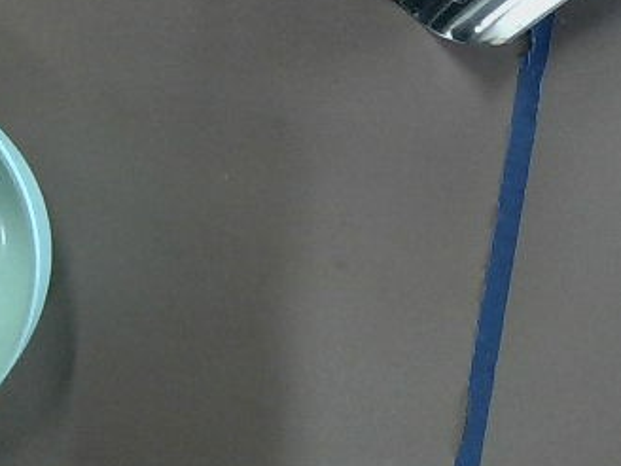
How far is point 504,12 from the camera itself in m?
0.313

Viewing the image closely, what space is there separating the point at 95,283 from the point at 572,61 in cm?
20.9

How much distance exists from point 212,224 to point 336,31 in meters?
0.091

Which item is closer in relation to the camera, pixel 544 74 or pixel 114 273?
pixel 544 74

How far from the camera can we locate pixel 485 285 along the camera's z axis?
0.345 metres

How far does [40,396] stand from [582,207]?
0.757ft

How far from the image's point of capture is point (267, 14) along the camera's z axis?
13.42 inches

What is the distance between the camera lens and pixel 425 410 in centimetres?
35.4

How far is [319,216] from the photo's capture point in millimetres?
348

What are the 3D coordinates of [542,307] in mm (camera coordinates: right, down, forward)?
(92, 30, 344)

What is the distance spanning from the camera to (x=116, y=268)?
0.360 metres

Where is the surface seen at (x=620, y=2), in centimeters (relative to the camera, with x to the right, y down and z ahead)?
(12.0, -8.9, 32.7)

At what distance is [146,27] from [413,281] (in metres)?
0.145

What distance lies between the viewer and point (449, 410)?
1.157 ft

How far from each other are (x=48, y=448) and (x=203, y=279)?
95 mm

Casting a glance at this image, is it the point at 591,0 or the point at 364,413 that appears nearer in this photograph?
the point at 591,0

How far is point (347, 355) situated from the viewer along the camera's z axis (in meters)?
0.354

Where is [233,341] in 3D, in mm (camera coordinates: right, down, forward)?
(-30, 43, 358)

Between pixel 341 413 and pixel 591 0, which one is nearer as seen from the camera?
pixel 591 0

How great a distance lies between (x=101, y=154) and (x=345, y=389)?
0.135 m

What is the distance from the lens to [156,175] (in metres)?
0.353
